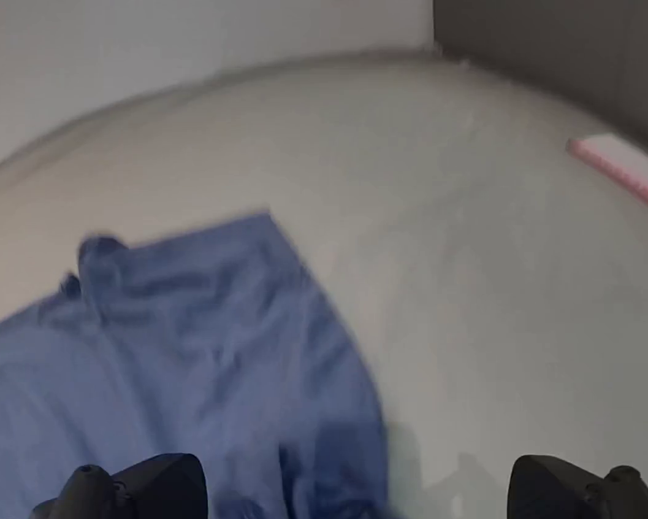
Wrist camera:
**Question:** Depth ordering question: pixel <133, 267> in front of pixel <170, 84> relative to the camera? Format: JSON
**Answer:** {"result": true}

**Question:** Depth to pixel <339, 240>, please. In m, please. Format: JSON
**Answer:** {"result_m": 0.303}

**Question:** I need to know if pixel <352, 291> is closer than 0.4 meters to the camera. Format: JSON
**Answer:** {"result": true}

**Question:** Estimate depth: pixel <617, 216>. In m, please. Format: JSON
**Answer:** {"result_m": 0.303}

**Question:** Compute the depth of pixel <441, 406> in camera coordinates. In m, please. Format: JSON
**Answer:** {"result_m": 0.184}

